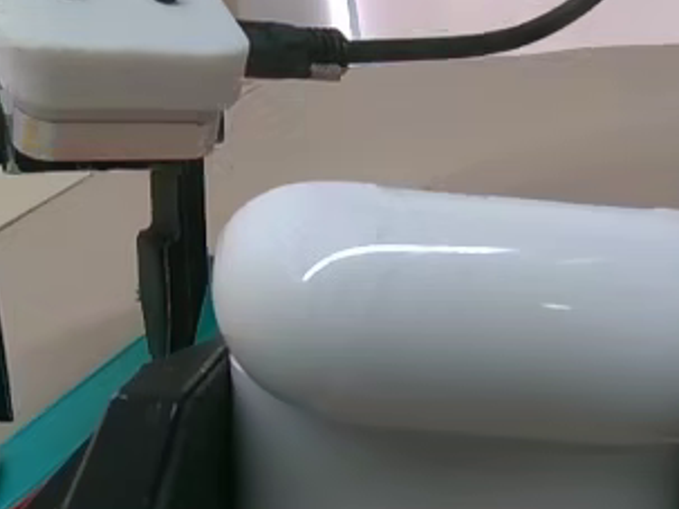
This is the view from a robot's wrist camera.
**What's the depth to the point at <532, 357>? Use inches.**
The point at <532, 357> sits about 3 in away.

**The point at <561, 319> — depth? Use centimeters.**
It's 7 cm away.

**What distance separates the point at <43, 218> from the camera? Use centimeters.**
Around 51 cm.

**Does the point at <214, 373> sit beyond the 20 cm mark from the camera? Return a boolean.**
False

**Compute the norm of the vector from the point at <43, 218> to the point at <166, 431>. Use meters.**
0.46 m

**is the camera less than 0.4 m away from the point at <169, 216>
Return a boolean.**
True

